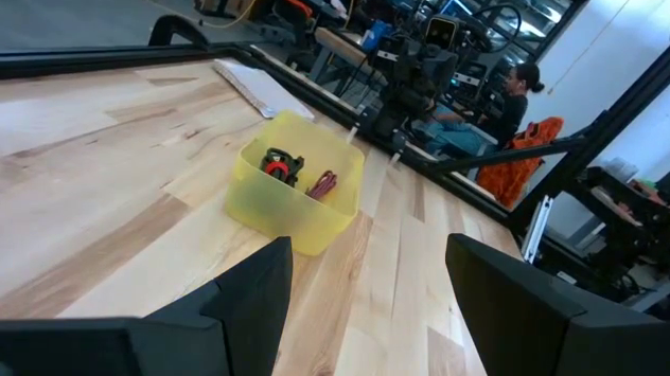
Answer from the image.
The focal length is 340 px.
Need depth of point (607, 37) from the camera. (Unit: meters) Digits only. 3.267
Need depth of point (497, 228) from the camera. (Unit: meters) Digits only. 0.738
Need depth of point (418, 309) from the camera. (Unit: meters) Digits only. 0.381
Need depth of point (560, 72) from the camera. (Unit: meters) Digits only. 3.522
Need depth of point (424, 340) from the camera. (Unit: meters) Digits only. 0.346
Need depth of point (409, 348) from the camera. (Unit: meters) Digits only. 0.326
